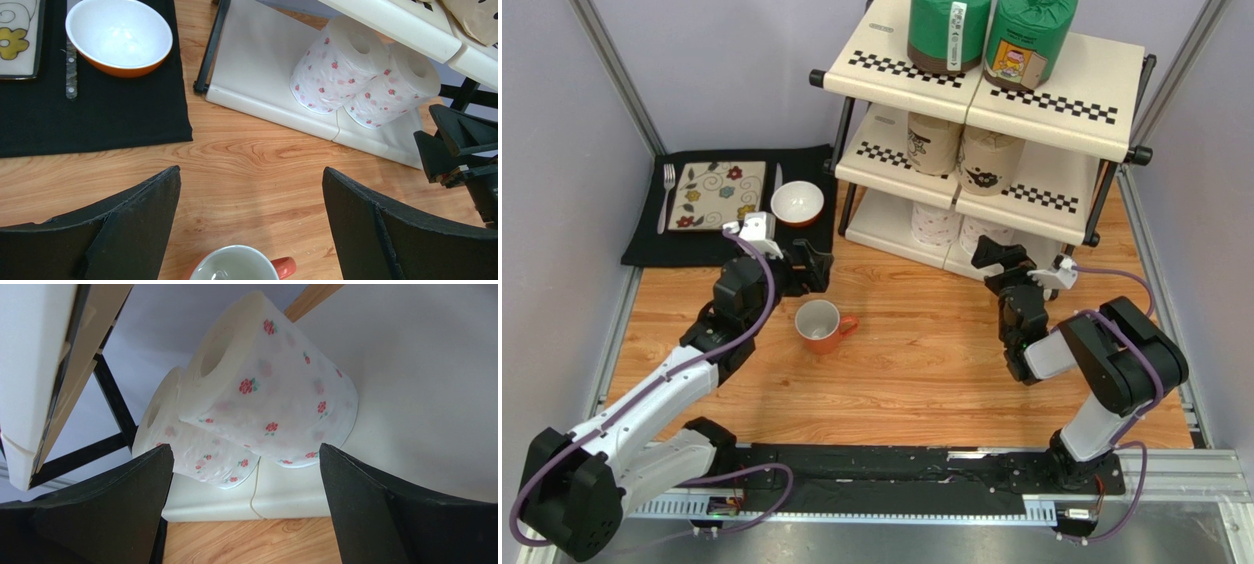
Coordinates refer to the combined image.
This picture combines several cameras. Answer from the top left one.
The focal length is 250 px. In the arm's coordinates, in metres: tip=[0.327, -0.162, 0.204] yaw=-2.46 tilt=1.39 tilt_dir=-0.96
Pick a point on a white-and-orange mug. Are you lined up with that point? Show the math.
White-and-orange mug: at (237, 267)
Where the gripper would land, going straight down: (194, 229)
Gap right in the image ≈ 0.044 m
Gap up in the image ≈ -0.043 m
Image right, in the arm's axes = (cos(yaw), sin(yaw)) = (cos(-2.46), sin(-2.46)) = (-0.777, -0.630)
Image up, in the arm's axes = (-sin(yaw), cos(yaw)) = (0.630, -0.777)
Move = gap right · image right + gap up · image up = 0.044 · (-0.777, -0.630) + (-0.043) · (0.630, -0.777) = (-0.061, 0.006) m
Goal = tip + move = (0.327, -0.162) + (-0.061, 0.006) = (0.266, -0.156) m
Length of the move = √((-0.061)² + 0.006²) = 0.061 m
Lined up (within 0.02 m)? 0.061 ≥ 0.02, so no
